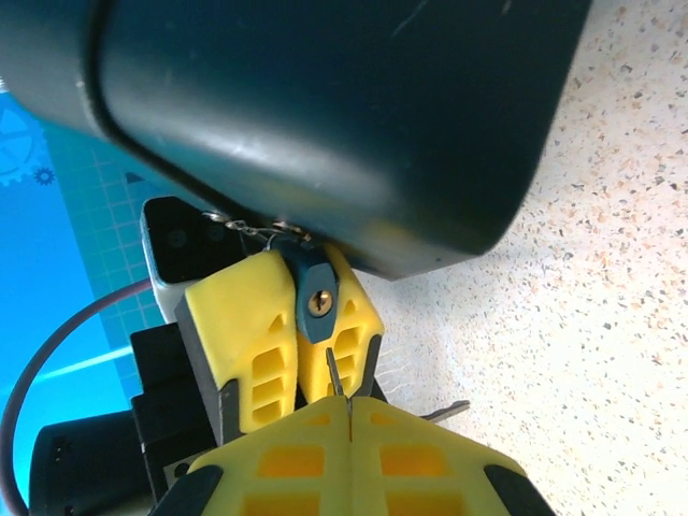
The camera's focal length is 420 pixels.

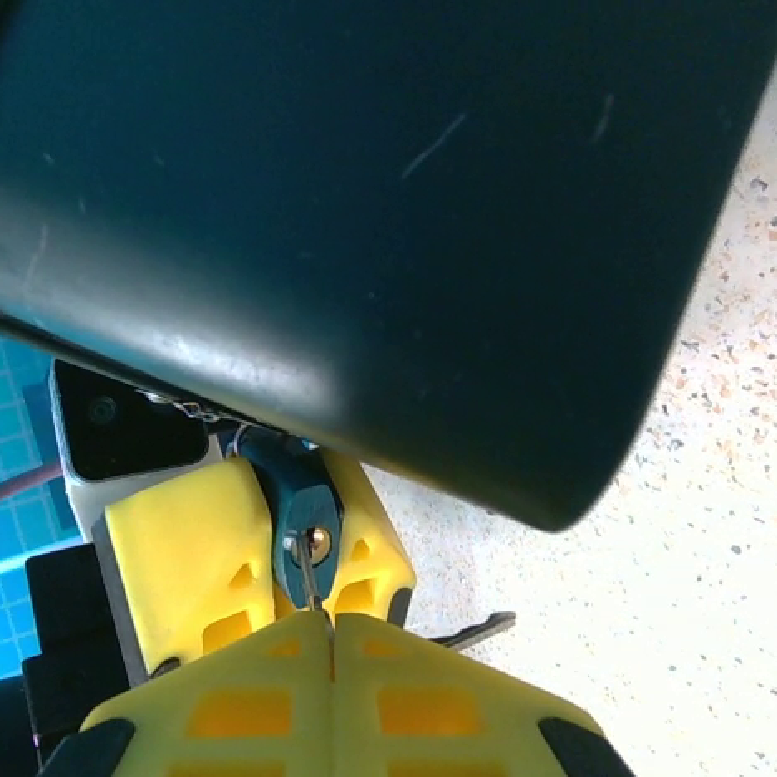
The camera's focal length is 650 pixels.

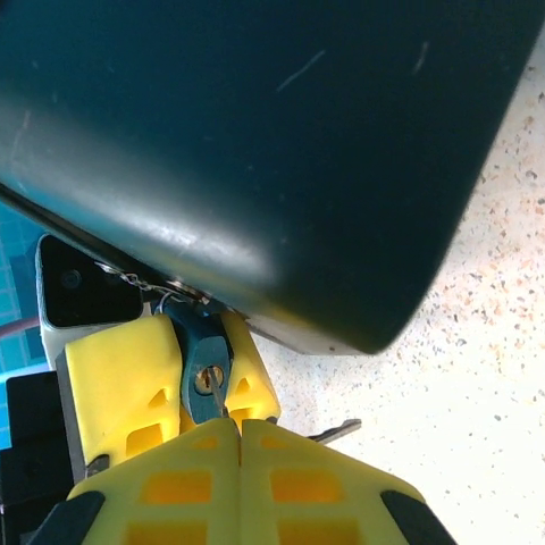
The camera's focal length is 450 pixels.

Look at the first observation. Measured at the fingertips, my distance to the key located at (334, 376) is 1.7 inches.
